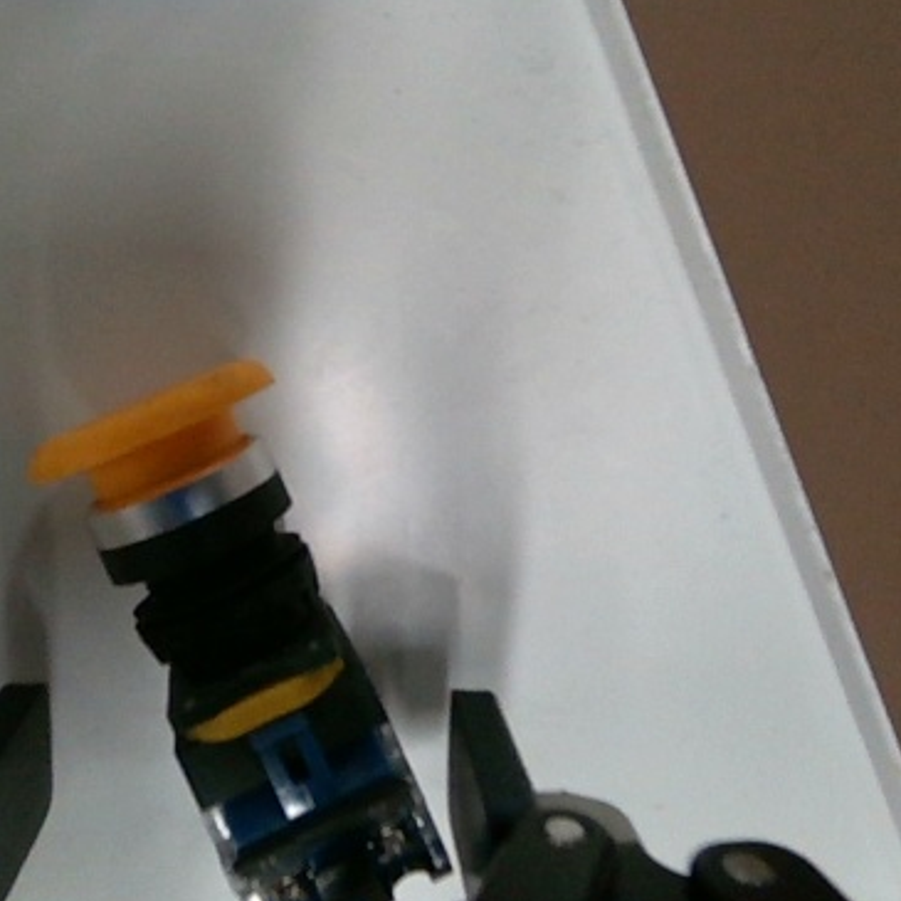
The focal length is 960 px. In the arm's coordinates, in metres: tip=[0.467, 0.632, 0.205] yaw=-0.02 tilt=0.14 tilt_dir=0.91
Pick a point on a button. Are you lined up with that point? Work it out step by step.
Button: at (228, 618)
Spot straight below the gripper: (256, 734)
Error right in the image ≈ -0.004 m
Error up in the image ≈ 0.028 m
Image right, in the arm's axes = (cos(yaw), sin(yaw)) = (cos(-0.02), sin(-0.02)) = (1.000, -0.020)
Image up, in the arm's axes = (-sin(yaw), cos(yaw)) = (0.020, 1.000)
Move = error right × image right + error up × image up = -0.004 × (1.000, -0.020) + 0.028 × (0.020, 1.000) = (-0.003, 0.028) m
Target = tip + move = (0.467, 0.632) + (-0.003, 0.028) = (0.464, 0.660) m
Distance to move = √((-0.003)² + 0.028²) = 0.028 m
Lined up (within 0.02 m)? 0.028 ≥ 0.02, so no
